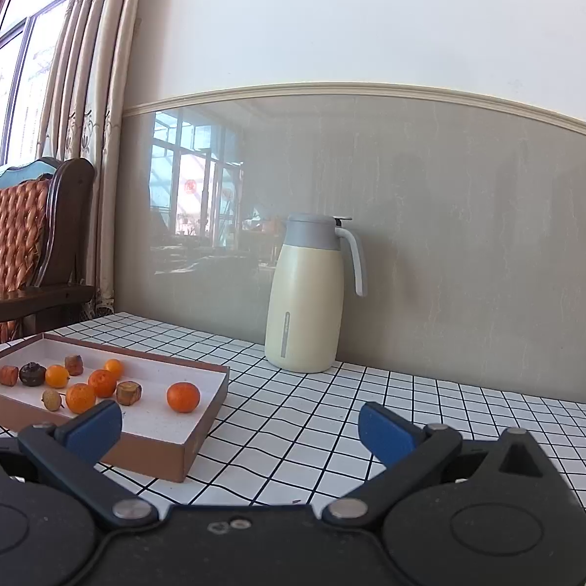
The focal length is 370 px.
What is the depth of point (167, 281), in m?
0.890
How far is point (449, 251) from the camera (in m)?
0.603
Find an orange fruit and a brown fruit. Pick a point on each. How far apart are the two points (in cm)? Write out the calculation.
Orange fruit: at (183, 397), depth ≈ 45.1 cm
Brown fruit: at (128, 391), depth ≈ 45.6 cm
Offset across the image ≈ 7.3 cm
Depth offset = 45.6 − 45.1 = 0.5 cm
Total distance = √(offset across the image² + depth offset²) = √(7.3² + 0.5²) = 7.3 cm
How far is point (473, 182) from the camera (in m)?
0.557
